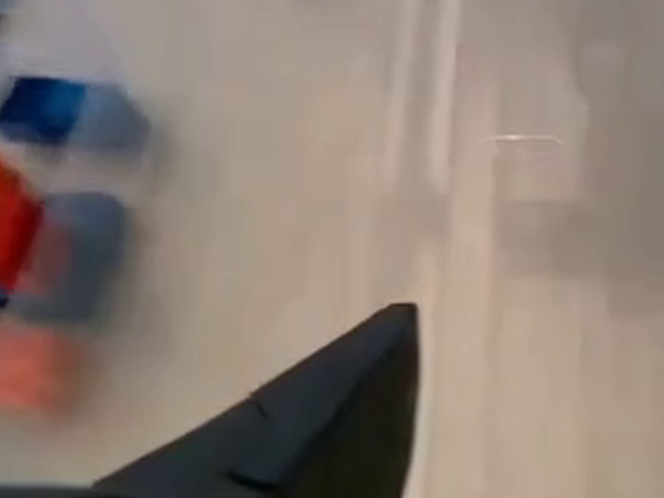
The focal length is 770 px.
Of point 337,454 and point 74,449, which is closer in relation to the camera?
point 337,454

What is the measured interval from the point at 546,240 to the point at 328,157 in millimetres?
120

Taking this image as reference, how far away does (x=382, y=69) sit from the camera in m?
0.405

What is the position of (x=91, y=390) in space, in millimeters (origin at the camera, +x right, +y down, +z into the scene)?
(-105, 63, 378)

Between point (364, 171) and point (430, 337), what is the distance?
94mm

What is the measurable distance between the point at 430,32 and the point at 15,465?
0.283 metres

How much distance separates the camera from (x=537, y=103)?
36.6 centimetres

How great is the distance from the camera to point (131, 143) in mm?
412

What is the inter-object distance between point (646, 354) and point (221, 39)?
11.46 inches

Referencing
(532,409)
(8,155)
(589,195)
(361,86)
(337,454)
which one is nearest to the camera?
(337,454)

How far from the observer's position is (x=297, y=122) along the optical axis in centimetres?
40.8

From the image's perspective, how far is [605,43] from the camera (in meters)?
0.367

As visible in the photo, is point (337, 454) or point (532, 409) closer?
point (337, 454)

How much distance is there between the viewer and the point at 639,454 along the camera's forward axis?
0.285m

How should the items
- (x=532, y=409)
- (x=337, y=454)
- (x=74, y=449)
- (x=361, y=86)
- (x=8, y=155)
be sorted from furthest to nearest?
(x=8, y=155), (x=361, y=86), (x=74, y=449), (x=532, y=409), (x=337, y=454)

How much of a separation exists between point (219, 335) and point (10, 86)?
0.182 meters

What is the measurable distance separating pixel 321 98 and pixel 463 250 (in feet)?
0.397

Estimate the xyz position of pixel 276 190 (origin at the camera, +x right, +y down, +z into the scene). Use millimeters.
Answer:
(-26, -29, 393)

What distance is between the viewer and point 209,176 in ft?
1.346

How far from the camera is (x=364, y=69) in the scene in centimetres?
40.9

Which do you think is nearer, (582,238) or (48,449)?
(582,238)

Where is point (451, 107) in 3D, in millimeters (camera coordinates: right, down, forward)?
(60, -71, 381)

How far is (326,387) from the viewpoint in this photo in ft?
0.267
